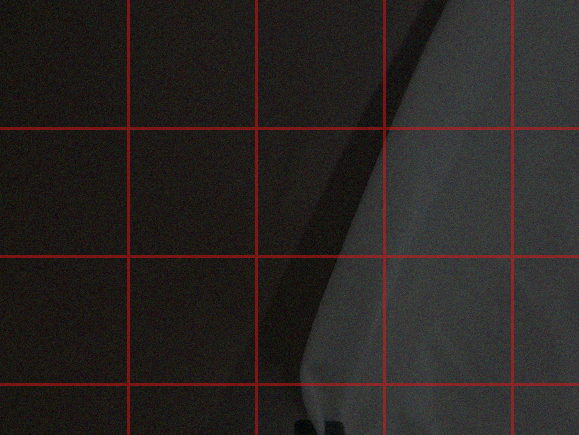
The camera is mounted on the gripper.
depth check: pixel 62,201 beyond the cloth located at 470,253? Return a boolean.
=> false
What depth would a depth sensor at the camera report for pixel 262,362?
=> 7.3 inches
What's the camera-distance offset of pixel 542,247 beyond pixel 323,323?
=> 1.2 inches
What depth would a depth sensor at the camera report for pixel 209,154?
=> 7.0 inches
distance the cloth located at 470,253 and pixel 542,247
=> 1.5 inches
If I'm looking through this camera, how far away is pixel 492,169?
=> 7.9 inches
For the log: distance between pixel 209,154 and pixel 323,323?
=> 3.4 inches
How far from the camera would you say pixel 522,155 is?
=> 8.0 inches
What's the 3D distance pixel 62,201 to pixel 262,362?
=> 4.2 inches
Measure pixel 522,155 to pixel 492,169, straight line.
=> 0.7 inches
